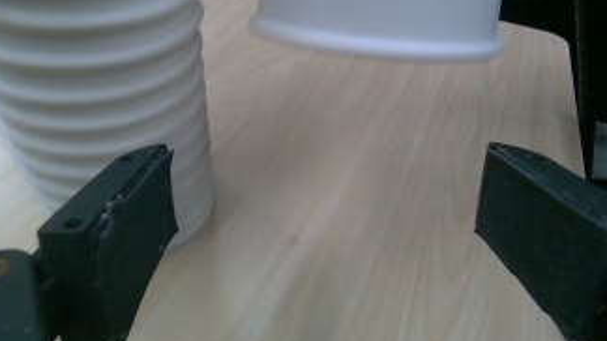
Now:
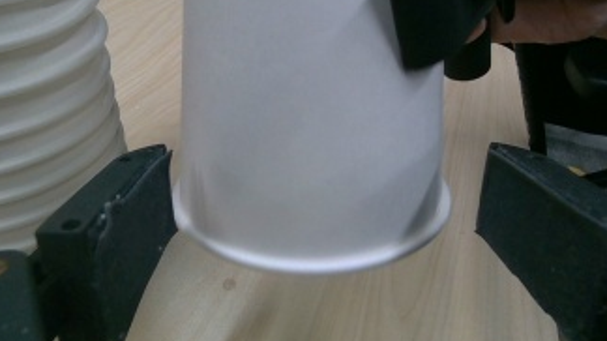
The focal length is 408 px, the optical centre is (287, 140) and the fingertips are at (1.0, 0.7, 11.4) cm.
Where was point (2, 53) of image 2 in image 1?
[113, 28]
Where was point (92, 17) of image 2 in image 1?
[192, 5]
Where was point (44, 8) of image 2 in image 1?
out of view
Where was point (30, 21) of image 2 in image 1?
[139, 3]
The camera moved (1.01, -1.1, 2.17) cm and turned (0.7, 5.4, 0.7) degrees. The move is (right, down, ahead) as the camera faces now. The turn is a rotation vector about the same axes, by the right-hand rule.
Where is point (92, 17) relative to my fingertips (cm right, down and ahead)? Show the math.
Match in image 1: (192, 5)
Lens distortion: small
With the camera's turn undone = (192, 5) rotated by (-0.7, -5.4, -0.7) degrees = (149, 8)
Parallax in x = 149 − 92 = 57 px
Pixels from centre = 149 − 287 = -138 px
Depth = (focal length × move right − pixels from centre × move ahead) ÷ parallax = (408 × 1.01 − (-138) × 2.17) ÷ 57 = (412.08 − (-299.46)) ÷ 57 = 711.54 ÷ 57 = 12.5 cm
Right of the camera = (x − centre x) × depth ÷ focal length = (92 − 287) × 12.5 ÷ 408 = -6.0 cm
Down from the camera = (y − centre y) × depth ÷ focal length = (17 − 140) × 12.5 ÷ 408 = -3.8 cm
From the fingertips = (right, down, depth) − fingertips = (-6.0, -3.8, 12.5) − (1.0, 0.7, 11.4) = (-7.0, -4.5, 1.1) cm
Between the fingers? no
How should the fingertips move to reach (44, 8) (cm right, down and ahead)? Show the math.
Match in image 1: out of view, so can't triangulate
Estimated depth ≈ 11.2 cm
Right of the camera = (x − centre x) × depth ÷ focal length = (44 − 287) × 11.2 ÷ 408 = -6.7 cm
Down from the camera = (y − centre y) × depth ÷ focal length = (8 − 140) × 11.2 ÷ 408 = -3.6 cm
From the fingertips = (right, down, depth) − fingertips = (-6.7, -3.6, 11.2) − (1.0, 0.7, 11.4) = (-7.7, -4.3, -0.2) cm
Between the fingers? no
